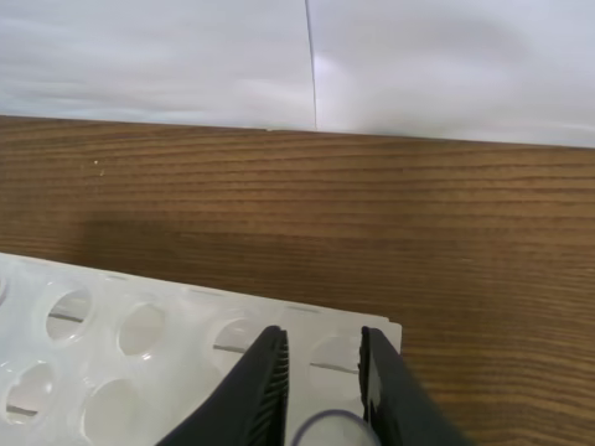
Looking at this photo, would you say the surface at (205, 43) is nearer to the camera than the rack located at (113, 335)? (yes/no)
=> No
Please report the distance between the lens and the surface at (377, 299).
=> 21.8 centimeters
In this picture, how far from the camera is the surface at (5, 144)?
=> 31.0 centimeters
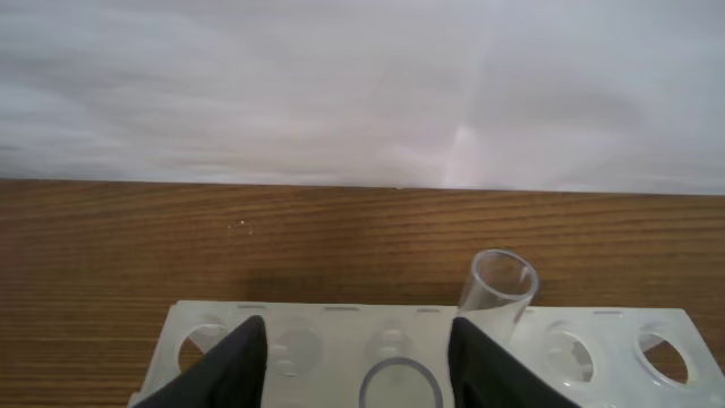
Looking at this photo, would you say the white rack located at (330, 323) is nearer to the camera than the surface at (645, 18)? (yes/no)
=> Yes
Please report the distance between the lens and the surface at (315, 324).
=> 12.7 centimeters
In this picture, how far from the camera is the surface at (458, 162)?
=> 27.3 centimeters
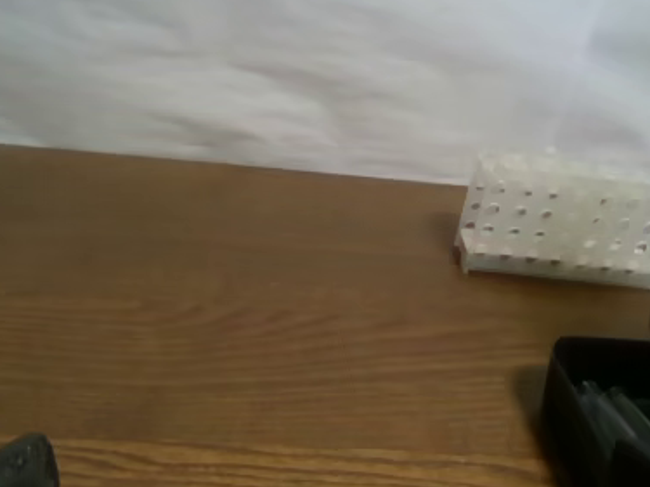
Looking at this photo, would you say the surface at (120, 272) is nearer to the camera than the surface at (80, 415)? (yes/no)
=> No
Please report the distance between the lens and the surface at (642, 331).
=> 43.3 centimeters
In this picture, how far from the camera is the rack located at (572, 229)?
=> 46.7 centimeters
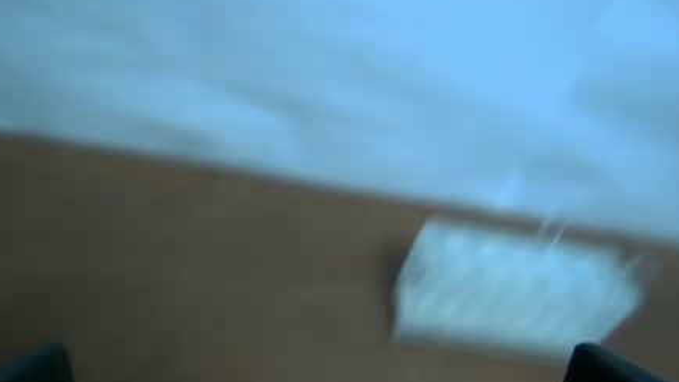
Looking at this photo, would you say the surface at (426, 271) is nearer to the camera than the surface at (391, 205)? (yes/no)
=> Yes
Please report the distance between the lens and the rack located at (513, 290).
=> 41.8 centimeters
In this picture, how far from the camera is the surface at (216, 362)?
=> 40.5 centimeters
